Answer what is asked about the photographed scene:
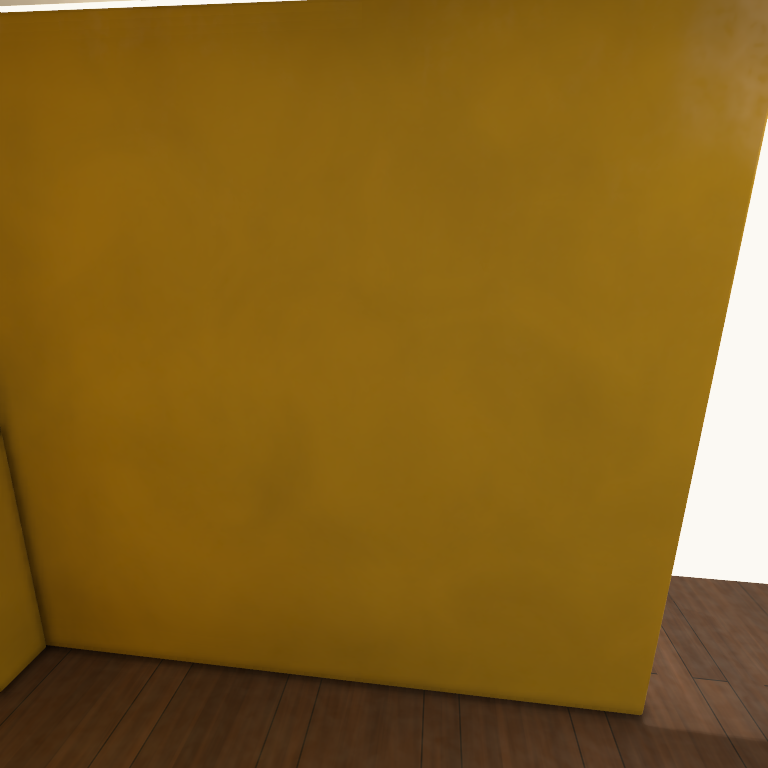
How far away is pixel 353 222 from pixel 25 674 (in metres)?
1.599

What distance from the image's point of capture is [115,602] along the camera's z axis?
4.600 ft

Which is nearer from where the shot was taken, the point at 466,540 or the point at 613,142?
the point at 613,142

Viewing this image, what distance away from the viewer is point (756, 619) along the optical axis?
1651 mm

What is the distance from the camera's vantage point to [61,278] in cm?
115.4

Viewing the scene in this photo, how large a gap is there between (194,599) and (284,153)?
122.2 centimetres

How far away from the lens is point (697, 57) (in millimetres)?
889

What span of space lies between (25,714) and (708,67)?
2.201 metres

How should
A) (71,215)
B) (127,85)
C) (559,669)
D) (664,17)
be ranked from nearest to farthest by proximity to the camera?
(664,17) < (127,85) < (71,215) < (559,669)

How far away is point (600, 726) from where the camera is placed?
1.262m

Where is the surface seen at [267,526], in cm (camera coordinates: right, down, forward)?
(-31.5, 38.5, 127.1)

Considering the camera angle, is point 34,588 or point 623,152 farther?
point 34,588

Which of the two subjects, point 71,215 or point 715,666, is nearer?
point 71,215

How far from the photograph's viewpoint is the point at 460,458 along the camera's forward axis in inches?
45.47

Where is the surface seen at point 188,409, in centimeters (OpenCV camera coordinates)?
(-50.1, 6.5, 120.7)

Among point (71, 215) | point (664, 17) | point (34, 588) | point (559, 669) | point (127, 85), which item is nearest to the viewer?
point (664, 17)

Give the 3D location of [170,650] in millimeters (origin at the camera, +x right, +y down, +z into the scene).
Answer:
(-647, 807, 1426)

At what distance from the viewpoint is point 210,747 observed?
1.190 metres

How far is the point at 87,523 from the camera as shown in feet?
4.391

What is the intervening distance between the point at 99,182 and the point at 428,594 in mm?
1302

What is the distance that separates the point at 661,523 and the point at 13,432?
170.3 centimetres

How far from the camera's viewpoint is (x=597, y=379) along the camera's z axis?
1.066 metres

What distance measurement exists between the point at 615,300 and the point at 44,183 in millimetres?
1326
